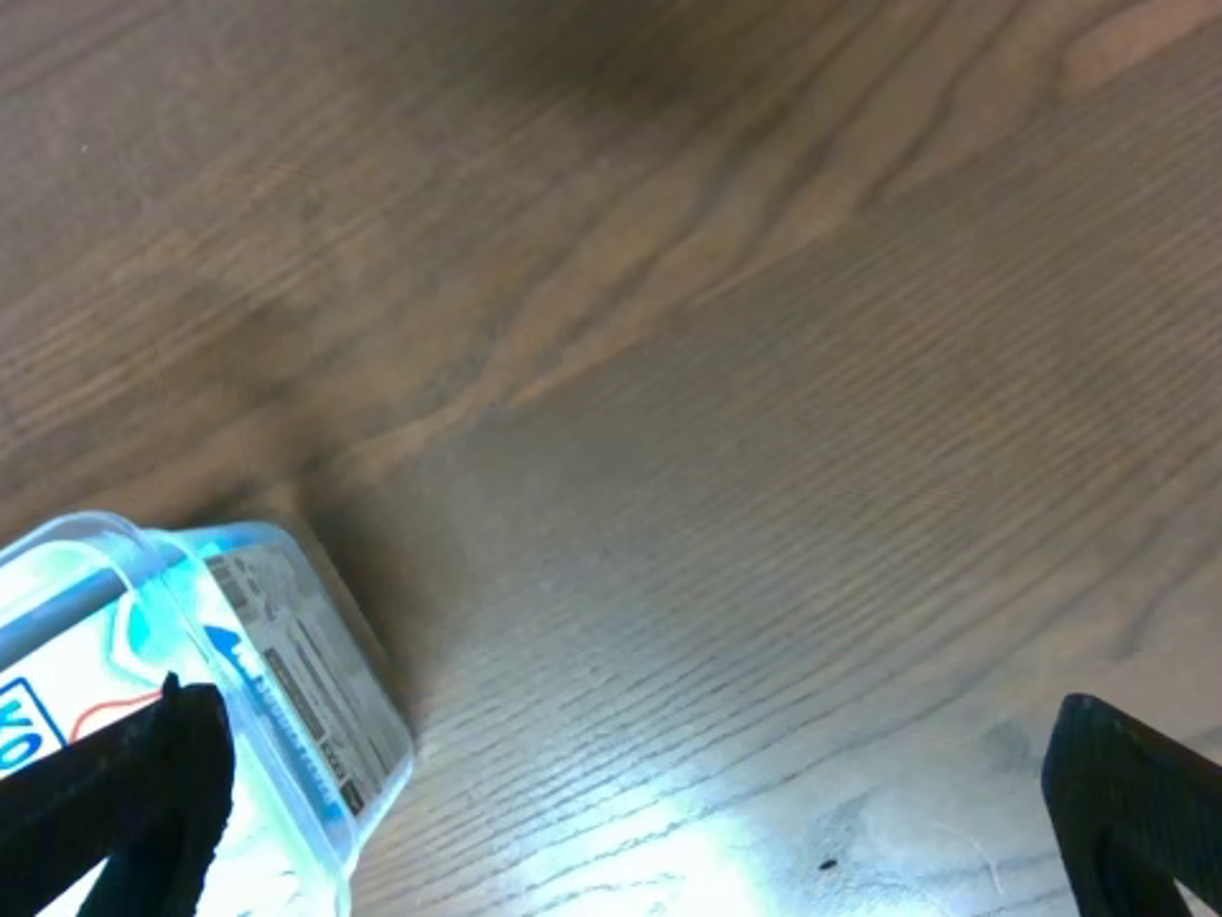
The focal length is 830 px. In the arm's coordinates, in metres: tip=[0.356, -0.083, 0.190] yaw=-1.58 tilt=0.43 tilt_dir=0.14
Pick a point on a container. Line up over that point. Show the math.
Container: pixel (36, 650)
Where the gripper would land: (677, 554)
Error right in the picture ≈ -0.218 m
Error up in the picture ≈ -0.033 m
Picture right, in the arm's axes = (cos(yaw), sin(yaw)) = (cos(-1.58), sin(-1.58)) = (-0.009, -1.000)
Picture up, in the arm's axes = (-sin(yaw), cos(yaw)) = (1.000, -0.009)
Move = error right * picture right + error up * picture up = -0.218 * (-0.009, -1.000) + (-0.033) * (1.000, -0.009) = (-0.031, 0.218) m
Target = tip + move = (0.356, -0.083) + (-0.031, 0.218) = (0.325, 0.135) m
Distance to move = sqrt((-0.031)^2 + 0.218^2) = 0.220 m
Already lined up (within 0.02 m)? 0.220 >= 0.02, so no
